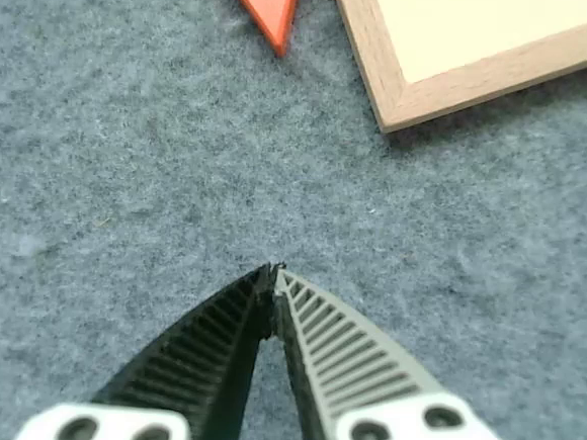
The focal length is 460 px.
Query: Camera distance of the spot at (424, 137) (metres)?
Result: 0.131
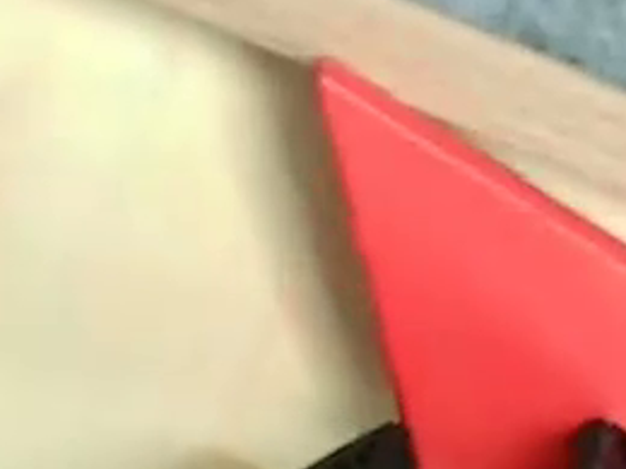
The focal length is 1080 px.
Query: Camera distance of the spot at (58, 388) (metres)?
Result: 0.133
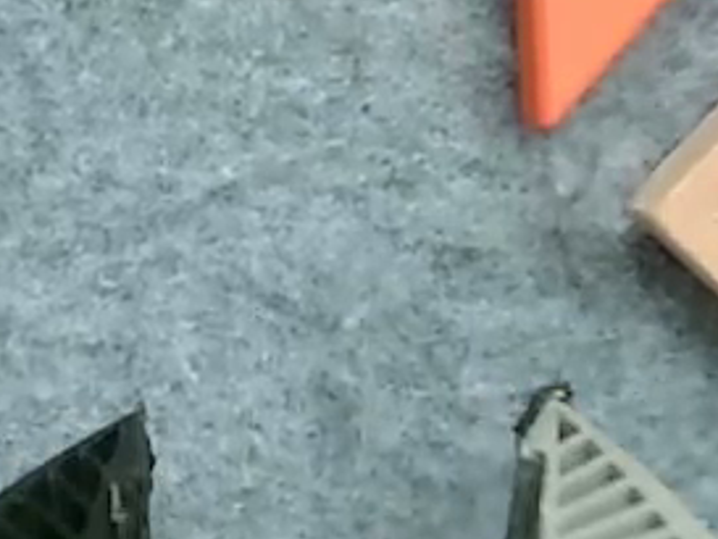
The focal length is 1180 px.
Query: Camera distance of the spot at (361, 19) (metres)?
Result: 0.131
